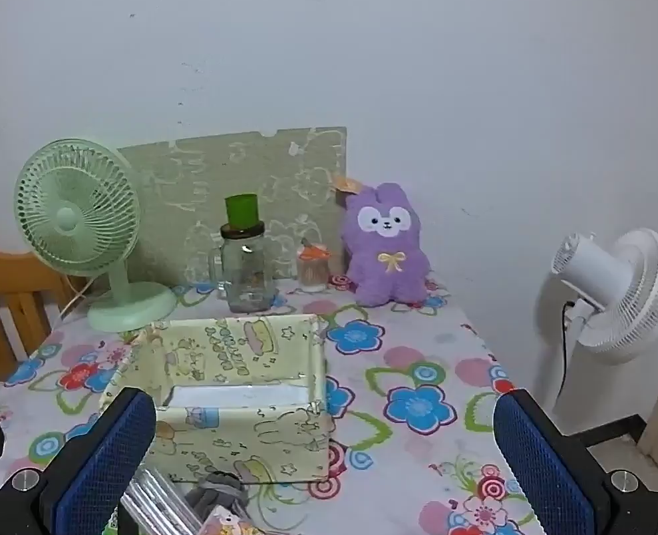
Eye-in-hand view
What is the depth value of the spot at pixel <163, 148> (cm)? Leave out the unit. 69
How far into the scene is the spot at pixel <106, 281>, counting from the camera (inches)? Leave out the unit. 30
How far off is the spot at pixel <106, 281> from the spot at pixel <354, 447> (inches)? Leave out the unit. 25
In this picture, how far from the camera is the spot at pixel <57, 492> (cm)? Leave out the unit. 6
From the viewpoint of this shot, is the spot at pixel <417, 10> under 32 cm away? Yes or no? no
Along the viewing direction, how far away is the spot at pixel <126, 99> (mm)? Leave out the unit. 647
